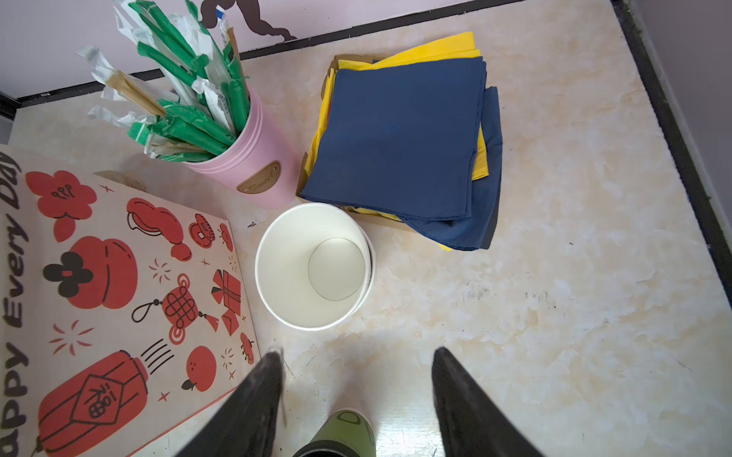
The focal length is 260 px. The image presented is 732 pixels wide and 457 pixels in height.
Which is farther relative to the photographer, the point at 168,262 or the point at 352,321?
the point at 352,321

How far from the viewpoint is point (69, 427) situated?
0.154 meters

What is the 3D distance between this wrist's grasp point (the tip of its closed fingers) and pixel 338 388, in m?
0.278

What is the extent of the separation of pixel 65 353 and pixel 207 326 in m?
0.115

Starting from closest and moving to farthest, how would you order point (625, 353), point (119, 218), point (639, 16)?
point (119, 218)
point (625, 353)
point (639, 16)

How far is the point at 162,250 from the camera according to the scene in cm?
25.5

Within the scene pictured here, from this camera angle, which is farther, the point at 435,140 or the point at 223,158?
the point at 435,140

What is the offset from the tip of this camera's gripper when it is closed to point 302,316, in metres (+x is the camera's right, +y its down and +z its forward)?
(-0.041, 0.024, 0.111)

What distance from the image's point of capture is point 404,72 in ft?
1.152

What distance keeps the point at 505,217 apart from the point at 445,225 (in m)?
0.119

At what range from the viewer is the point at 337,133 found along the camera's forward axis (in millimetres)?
357

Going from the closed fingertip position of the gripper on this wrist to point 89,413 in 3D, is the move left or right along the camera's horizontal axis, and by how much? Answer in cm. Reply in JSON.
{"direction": "left", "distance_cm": 16.8}

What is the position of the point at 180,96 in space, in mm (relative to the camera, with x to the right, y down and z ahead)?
(-180, -117, 265)

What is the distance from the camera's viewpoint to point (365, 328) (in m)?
0.336

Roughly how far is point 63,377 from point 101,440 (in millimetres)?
45

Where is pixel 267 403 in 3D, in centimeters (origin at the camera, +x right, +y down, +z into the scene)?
(-2.7, 5.4, 7.9)

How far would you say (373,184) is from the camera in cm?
31.6

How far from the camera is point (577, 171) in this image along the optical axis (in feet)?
1.111

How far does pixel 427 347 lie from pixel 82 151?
678 millimetres

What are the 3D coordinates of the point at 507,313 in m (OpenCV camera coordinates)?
(0.187, 0.111, 0.314)

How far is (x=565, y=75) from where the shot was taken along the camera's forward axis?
370mm

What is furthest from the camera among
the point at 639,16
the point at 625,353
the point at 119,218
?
the point at 639,16

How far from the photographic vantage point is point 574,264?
31.5cm

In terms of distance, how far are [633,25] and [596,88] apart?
0.131m

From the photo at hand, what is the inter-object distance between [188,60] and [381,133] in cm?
22.1

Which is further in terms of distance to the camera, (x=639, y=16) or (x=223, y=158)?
(x=639, y=16)

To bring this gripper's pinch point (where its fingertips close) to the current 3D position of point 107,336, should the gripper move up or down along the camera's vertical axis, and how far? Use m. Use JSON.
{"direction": "down", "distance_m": 0.033}
